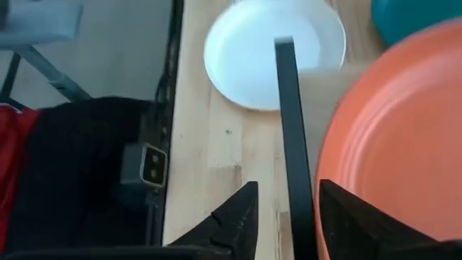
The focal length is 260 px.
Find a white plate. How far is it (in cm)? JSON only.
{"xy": [256, 21], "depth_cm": 38.9}
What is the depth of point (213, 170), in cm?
32.7
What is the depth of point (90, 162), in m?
0.467
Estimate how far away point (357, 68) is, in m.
0.177
